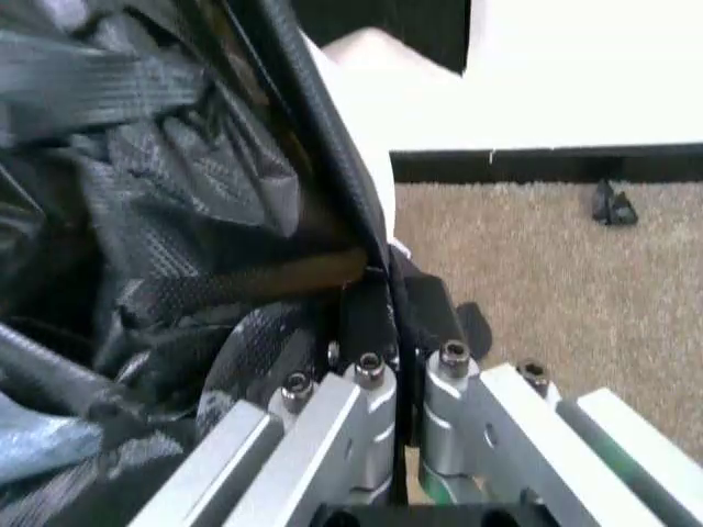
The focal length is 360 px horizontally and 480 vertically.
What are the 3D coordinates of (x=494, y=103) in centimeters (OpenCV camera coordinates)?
(18.3, -15.0, 43.6)

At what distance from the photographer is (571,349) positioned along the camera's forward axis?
401 mm

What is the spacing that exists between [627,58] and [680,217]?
0.17 meters

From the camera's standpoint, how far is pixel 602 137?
0.43 meters

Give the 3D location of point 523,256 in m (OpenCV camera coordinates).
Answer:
(0.229, -0.010, 0.458)

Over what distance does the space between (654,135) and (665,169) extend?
4.9 cm

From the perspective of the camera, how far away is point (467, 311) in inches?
17.91

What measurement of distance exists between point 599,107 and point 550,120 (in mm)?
49

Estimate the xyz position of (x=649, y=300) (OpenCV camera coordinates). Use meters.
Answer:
(0.341, 0.028, 0.394)

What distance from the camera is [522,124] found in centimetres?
44.6

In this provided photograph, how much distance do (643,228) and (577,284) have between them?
9.3 centimetres

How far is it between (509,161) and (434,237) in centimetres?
12.6

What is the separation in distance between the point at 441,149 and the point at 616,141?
21.2 cm

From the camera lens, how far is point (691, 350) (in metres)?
0.37

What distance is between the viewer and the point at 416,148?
519 millimetres

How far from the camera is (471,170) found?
0.51 m

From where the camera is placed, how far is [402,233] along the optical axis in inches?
20.83

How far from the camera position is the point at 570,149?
453 millimetres
